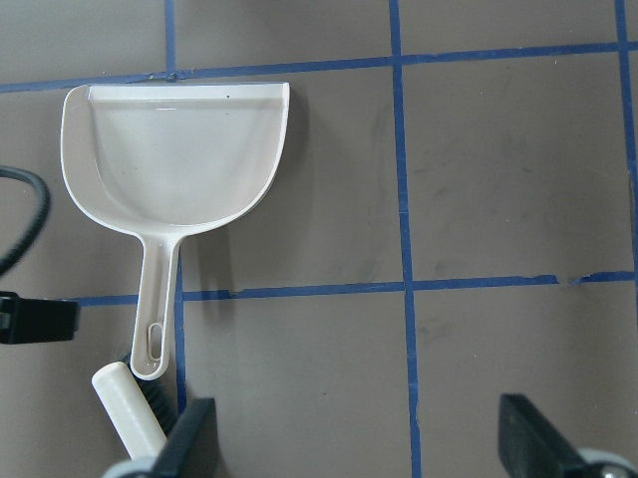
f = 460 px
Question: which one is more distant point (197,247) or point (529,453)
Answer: Point (197,247) is further away.

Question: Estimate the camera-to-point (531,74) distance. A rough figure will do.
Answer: Roughly 479mm.

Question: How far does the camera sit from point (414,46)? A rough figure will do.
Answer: Somewhere near 485mm.

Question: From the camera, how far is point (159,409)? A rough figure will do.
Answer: Roughly 480mm from the viewpoint.

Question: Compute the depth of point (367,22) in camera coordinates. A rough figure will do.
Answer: 488mm from the camera.

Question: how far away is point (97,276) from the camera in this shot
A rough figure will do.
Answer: The camera is 495mm from point (97,276).

